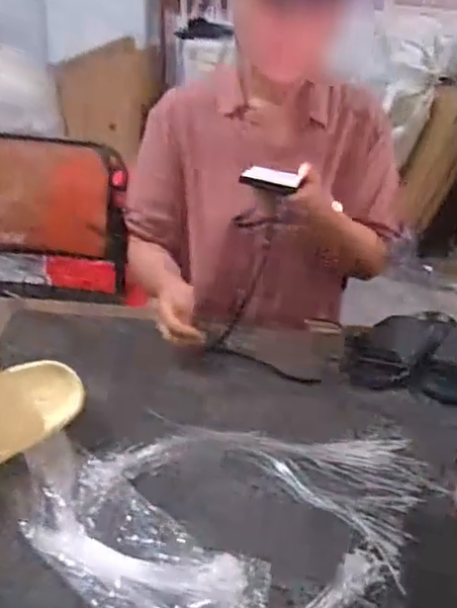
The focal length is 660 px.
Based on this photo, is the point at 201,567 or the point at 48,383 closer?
the point at 201,567

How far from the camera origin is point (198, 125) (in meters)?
1.133

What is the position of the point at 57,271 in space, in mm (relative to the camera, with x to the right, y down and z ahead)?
(-605, -108, 2417)

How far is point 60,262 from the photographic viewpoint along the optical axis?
2.413m

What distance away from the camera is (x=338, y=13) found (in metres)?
1.061

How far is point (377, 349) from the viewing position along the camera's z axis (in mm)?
1034

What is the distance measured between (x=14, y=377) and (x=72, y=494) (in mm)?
150

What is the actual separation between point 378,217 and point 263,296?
26.1 cm

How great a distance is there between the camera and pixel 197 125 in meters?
1.132

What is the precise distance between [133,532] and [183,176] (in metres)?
0.658

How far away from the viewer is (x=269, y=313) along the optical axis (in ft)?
3.880

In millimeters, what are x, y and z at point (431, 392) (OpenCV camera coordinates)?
(318, 140, 1015)

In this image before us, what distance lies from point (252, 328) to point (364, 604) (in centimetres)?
61.8

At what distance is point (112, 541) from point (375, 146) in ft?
2.692

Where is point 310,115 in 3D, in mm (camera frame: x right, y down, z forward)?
(136, -307, 1137)

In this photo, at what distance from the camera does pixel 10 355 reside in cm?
105.7

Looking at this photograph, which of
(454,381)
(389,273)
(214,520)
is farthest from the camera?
(389,273)

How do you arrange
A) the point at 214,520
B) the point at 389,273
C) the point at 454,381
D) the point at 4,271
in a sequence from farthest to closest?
the point at 389,273
the point at 4,271
the point at 454,381
the point at 214,520

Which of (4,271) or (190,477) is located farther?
(4,271)

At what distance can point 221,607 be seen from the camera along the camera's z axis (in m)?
0.602

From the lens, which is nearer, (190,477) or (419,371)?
(190,477)

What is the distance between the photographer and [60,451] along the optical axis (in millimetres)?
770

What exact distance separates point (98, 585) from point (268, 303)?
66.2 cm
